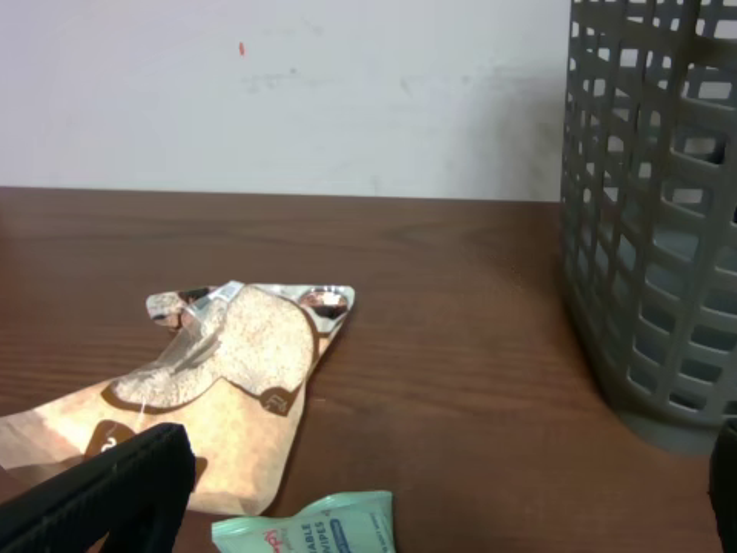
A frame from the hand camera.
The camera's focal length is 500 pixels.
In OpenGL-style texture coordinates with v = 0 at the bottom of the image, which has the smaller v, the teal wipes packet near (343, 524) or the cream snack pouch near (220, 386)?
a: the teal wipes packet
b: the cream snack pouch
a
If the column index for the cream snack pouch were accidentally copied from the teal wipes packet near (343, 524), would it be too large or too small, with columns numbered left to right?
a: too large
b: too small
a
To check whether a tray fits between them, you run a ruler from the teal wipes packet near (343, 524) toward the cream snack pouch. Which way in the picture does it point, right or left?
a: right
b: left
b
